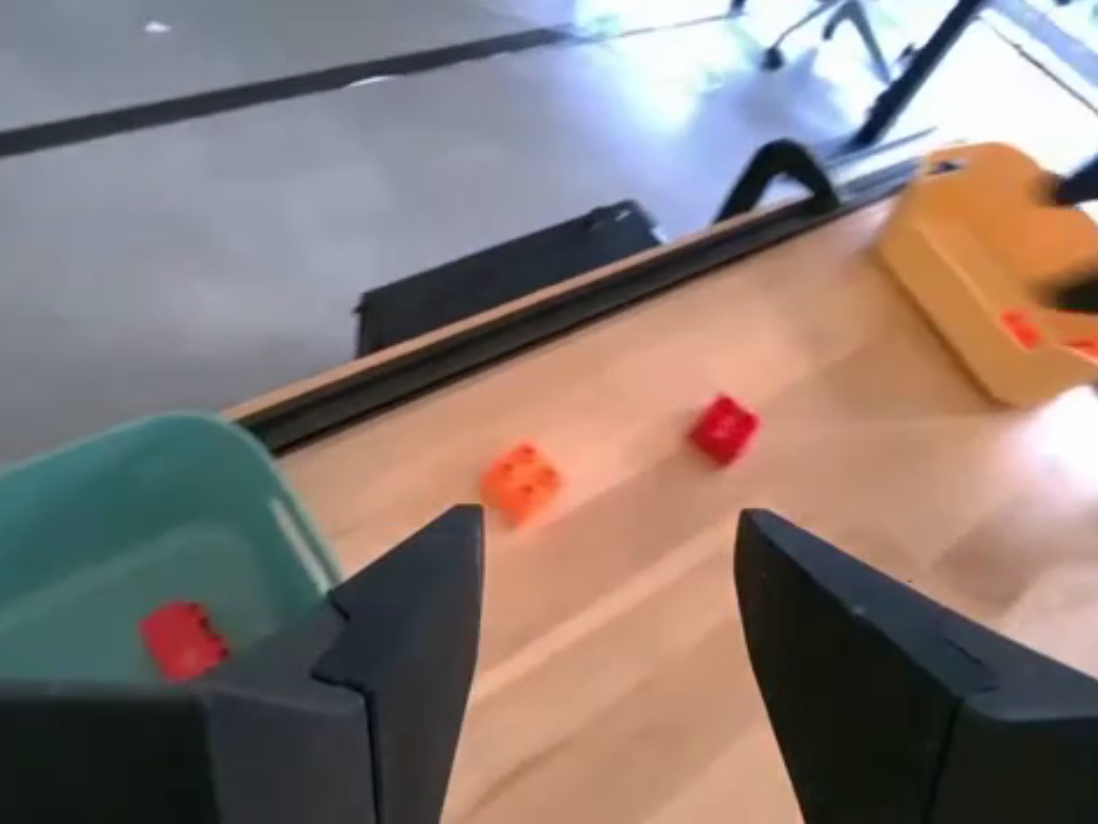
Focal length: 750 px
the red block seen at [725, 428] to the small orange block seen at [523, 483] dist (millimeters): 137
the small orange block seen at [523, 483] est. width (millimeters): 36
the small orange block seen at [523, 483] distance to camera (millimeters): 401
